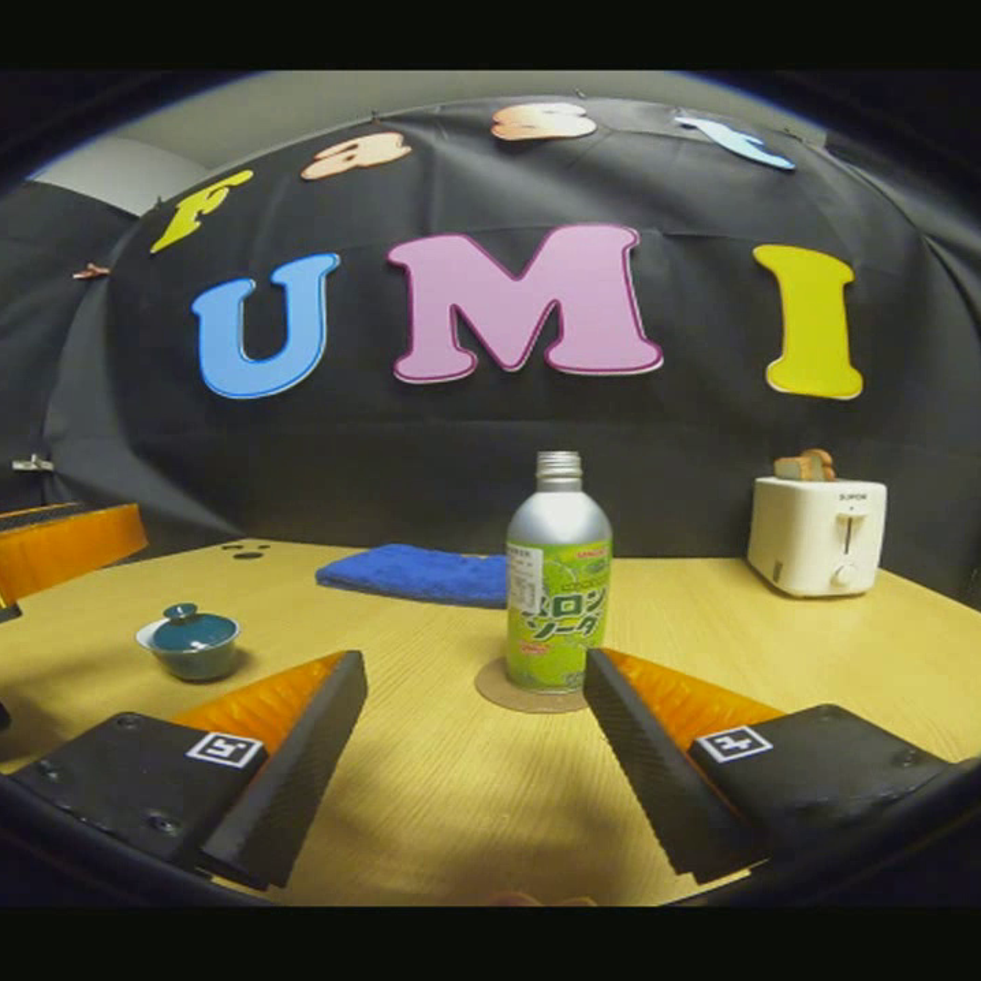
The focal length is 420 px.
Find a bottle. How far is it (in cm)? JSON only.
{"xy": [560, 532], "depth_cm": 22.4}
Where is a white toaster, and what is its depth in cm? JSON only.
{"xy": [816, 518], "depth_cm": 31.6}
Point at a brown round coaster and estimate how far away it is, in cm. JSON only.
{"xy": [506, 696], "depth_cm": 25.5}
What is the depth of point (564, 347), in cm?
47.6
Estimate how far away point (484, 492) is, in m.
0.573
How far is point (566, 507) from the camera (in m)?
0.228
